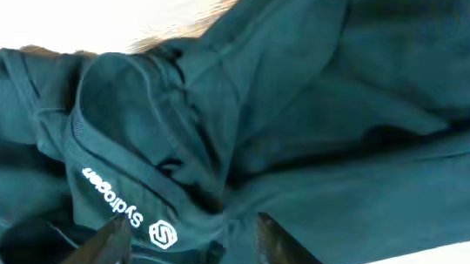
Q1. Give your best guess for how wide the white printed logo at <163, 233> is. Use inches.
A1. Approx. 0.7 inches

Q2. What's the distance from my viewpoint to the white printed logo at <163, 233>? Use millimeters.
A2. Approx. 174 millimeters

